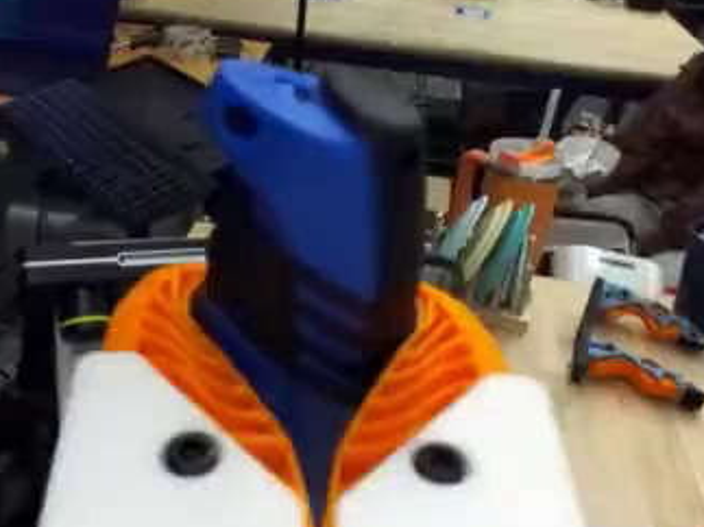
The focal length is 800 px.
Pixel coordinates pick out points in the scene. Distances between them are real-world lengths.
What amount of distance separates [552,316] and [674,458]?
8.02 inches

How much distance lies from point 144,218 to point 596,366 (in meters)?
0.53

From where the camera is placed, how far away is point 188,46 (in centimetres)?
191.1

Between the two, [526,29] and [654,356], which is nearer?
[654,356]

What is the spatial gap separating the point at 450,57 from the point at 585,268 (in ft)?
4.00

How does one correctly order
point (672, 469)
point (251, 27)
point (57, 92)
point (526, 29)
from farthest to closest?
point (526, 29), point (251, 27), point (57, 92), point (672, 469)

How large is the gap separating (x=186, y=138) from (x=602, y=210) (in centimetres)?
90.6

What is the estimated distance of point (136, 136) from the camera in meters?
1.14

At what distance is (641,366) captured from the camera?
75.7 cm

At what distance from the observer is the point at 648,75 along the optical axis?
202.5cm

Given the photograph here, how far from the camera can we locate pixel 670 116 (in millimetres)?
1717

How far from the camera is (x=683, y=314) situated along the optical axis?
859mm

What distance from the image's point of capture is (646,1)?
8.636 feet

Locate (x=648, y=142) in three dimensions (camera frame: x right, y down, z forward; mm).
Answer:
(642, -265, 1774)

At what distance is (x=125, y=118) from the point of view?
1.19 m

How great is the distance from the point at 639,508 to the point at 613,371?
0.16 m

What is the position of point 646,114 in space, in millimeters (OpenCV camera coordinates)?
(649, -332, 1803)

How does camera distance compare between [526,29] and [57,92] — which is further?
[526,29]

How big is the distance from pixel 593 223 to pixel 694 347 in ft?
2.44

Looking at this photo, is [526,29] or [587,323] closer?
[587,323]

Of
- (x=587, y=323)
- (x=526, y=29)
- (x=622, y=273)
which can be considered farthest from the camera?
(x=526, y=29)

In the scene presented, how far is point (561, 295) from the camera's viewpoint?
892 millimetres

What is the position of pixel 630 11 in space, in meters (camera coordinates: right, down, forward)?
(0.910, -0.828, 2.654)
